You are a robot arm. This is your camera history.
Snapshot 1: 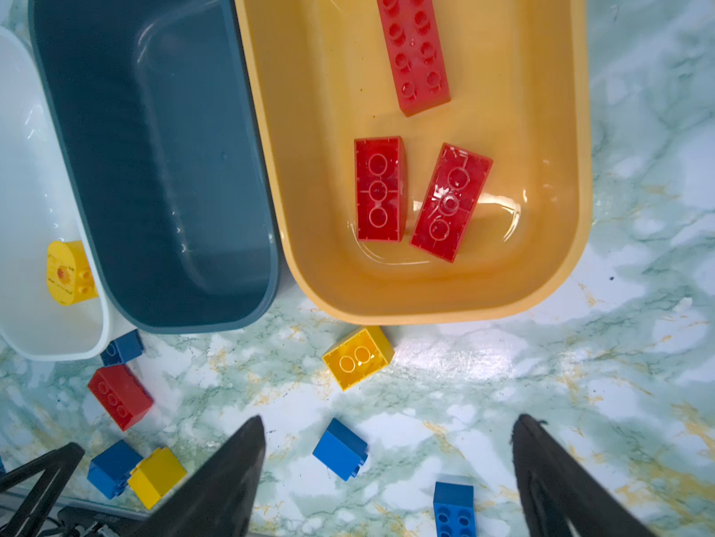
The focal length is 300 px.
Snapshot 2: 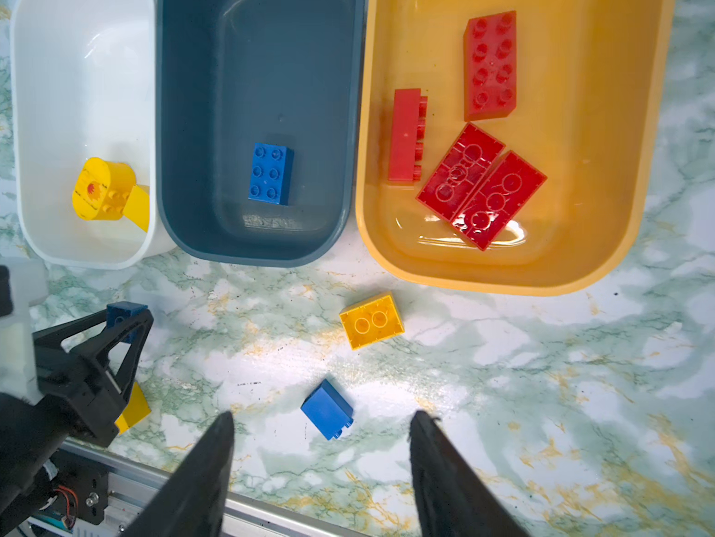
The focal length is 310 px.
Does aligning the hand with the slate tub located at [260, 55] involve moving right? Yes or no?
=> No
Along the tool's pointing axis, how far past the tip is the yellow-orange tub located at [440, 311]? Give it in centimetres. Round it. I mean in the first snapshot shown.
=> Around 7 centimetres
